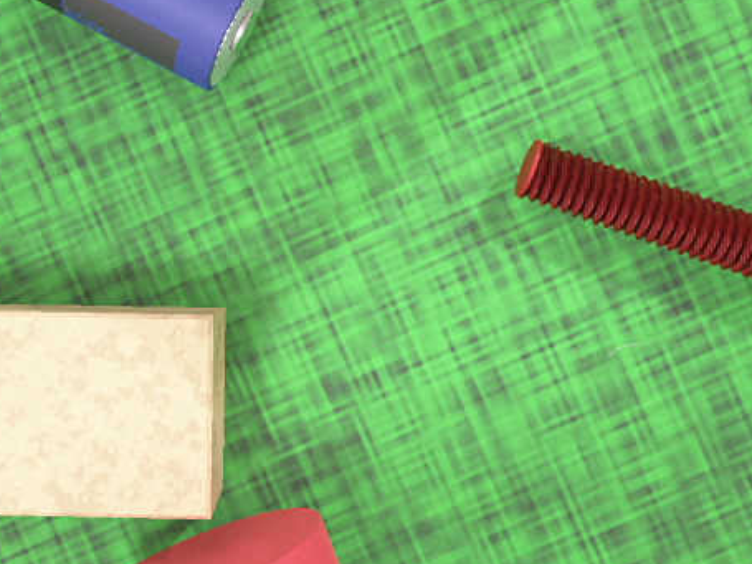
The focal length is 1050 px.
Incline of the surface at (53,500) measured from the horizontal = 0 degrees
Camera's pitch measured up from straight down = 4 degrees
